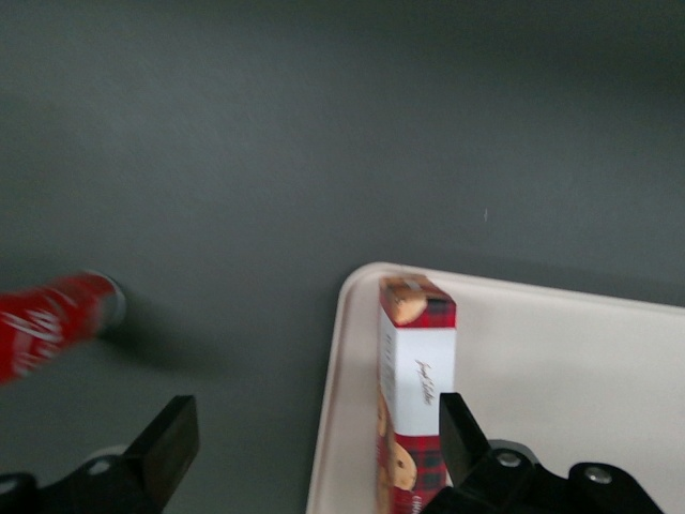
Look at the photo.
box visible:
yes
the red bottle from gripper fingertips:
0.196 m
